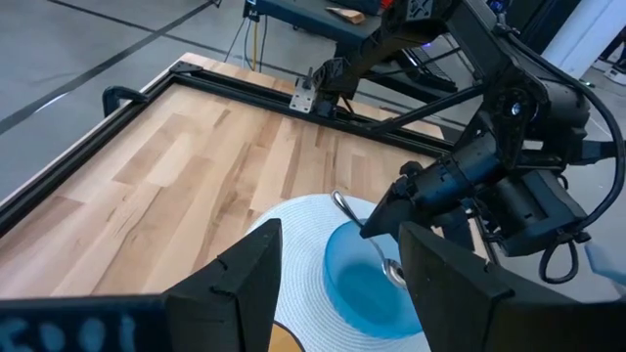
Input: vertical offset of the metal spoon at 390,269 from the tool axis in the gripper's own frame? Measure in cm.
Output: Down 21.4 centimeters.
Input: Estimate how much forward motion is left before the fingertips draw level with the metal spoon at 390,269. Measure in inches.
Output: 10.9 inches.
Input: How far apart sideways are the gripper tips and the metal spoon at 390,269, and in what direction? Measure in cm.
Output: Right 9.4 centimeters.
